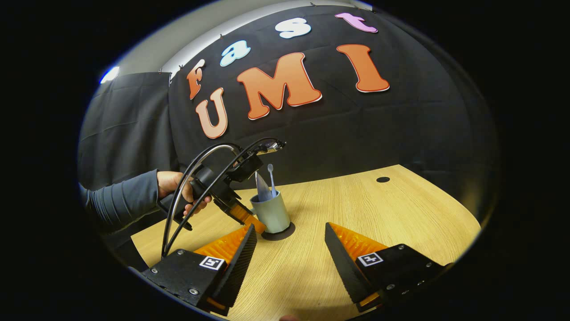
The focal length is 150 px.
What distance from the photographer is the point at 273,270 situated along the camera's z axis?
0.555 feet

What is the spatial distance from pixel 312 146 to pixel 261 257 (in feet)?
1.63

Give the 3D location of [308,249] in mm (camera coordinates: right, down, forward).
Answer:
(40, 170, 208)

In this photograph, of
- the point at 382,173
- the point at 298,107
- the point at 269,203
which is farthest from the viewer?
the point at 298,107

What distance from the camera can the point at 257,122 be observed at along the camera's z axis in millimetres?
622

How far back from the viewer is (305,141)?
1.932 ft

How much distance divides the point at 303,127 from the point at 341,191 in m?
0.32

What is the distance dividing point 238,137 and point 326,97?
1.536 feet

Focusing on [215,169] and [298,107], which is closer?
[298,107]

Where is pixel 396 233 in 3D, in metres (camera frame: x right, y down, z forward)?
(0.190, 0.135, 0.162)

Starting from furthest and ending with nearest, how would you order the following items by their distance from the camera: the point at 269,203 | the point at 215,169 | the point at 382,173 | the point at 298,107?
the point at 215,169, the point at 298,107, the point at 382,173, the point at 269,203

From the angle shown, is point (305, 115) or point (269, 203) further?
point (305, 115)

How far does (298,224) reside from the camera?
300 millimetres

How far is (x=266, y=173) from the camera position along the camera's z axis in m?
0.71

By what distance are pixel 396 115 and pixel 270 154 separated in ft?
1.96

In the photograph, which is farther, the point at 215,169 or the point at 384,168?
the point at 215,169

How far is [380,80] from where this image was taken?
372 millimetres

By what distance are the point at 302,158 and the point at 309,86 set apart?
0.35 m

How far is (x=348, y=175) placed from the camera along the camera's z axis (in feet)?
1.81

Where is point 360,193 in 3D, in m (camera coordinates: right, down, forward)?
(0.212, 0.094, 0.360)

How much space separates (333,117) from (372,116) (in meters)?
0.16

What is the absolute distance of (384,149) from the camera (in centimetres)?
48.3

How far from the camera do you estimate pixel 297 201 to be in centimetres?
44.0
